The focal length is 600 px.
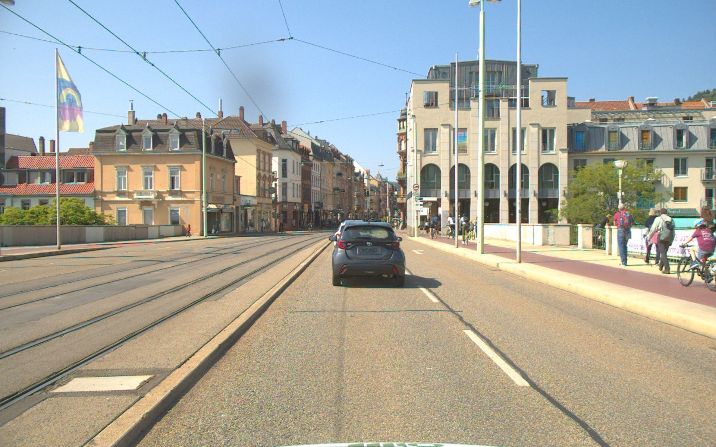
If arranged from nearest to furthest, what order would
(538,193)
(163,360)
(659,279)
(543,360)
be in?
(163,360), (543,360), (659,279), (538,193)

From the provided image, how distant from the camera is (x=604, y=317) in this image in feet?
32.6

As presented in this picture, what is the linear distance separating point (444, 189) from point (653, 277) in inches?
1758

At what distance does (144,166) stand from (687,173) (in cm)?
5375

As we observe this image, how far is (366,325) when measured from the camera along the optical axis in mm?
8912

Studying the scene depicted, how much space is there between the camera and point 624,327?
905 centimetres

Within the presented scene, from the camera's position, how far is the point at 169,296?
466 inches

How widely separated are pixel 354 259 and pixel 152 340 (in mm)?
6816

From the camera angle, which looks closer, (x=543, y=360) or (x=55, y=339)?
(x=543, y=360)

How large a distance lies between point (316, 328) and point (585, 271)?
405 inches

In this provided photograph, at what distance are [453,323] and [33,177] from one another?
216ft

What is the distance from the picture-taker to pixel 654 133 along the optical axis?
5898 cm

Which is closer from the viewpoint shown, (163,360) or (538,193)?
(163,360)

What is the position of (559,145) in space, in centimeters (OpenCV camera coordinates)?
(1899, -688, 5847)

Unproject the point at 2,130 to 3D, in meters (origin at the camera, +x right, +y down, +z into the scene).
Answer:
(-15.64, -3.70, 26.09)

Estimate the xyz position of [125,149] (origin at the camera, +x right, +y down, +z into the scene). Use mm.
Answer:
(-24474, -6893, 61705)

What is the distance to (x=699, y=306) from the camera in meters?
9.77

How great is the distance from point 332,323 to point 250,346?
1856 mm

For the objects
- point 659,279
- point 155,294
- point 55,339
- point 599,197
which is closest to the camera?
point 55,339

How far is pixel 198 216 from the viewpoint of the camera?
60993 mm

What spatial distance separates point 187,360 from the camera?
630cm

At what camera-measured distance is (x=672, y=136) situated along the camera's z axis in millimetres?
58139

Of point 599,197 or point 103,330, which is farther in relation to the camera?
point 599,197
